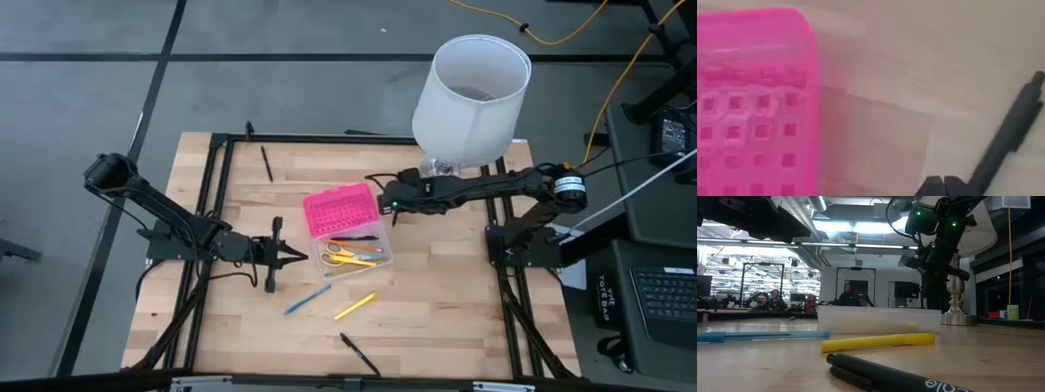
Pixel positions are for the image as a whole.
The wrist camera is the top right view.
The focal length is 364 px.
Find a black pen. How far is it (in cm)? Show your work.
Location: (1003, 146)
Edges: (999, 126), (1023, 139)
Apparent size = sqrt((1023 - 999)**2 + (139 - 126)**2) = 27 px
Actual size ~ 1.3 cm
Distance = focal length * actual size / apparent size = 364 * 1.3 / 27 = 17.5 cm
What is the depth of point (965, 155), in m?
0.189
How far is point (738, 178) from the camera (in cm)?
20.1
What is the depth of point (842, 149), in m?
0.199
